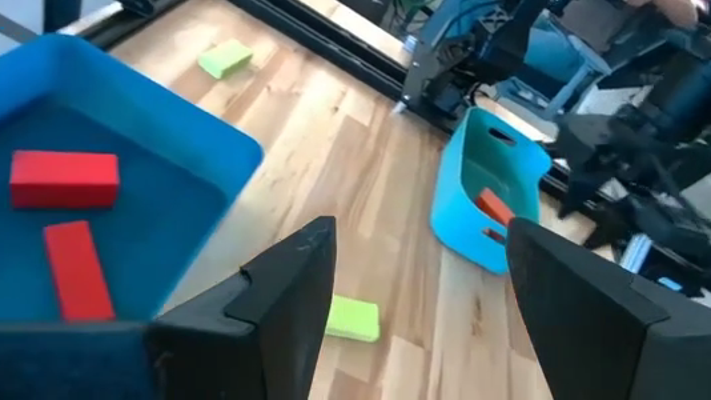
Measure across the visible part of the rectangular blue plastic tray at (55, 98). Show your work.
True size ≈ 18.0 cm
Opposite edges: (111, 58), (111, 295)
Apparent size = 295 − 58 = 237 px
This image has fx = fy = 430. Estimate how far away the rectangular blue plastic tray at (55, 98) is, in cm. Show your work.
Distance = focal length × true size ÷ apparent size = 430 × 18.0 ÷ 237 = 32.7 cm
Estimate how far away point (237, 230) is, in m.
0.376
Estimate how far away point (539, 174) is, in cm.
59.7
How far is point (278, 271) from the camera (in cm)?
7.4
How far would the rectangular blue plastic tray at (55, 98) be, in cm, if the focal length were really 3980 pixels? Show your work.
Distance = focal length × true size ÷ apparent size = 3980 × 18.0 ÷ 237 = 302.3 cm
